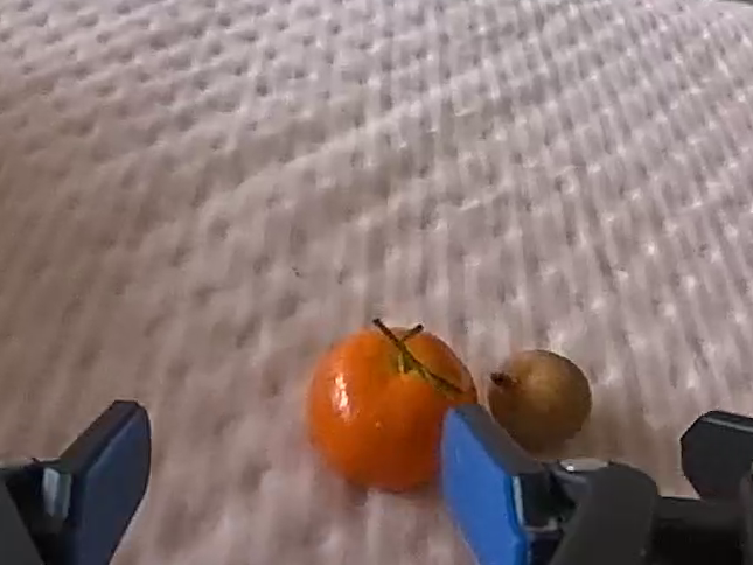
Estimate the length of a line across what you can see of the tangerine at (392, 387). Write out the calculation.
Real size ≈ 3.9 cm
Edge pixels: (345, 477), (424, 329)
Apparent size = √((424 − 345)² + (477 − 329)²) = 168 px
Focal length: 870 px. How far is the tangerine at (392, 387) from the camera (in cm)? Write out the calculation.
Depth = focal length × real size / apparent size = 870 × 3.9 / 168 = 20.2 cm
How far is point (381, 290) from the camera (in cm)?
25.8
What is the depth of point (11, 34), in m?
0.376
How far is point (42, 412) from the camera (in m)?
0.212
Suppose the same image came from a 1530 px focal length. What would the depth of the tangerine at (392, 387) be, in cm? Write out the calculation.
Depth = focal length × real size / apparent size = 1530 × 3.9 / 168 = 35.5 cm
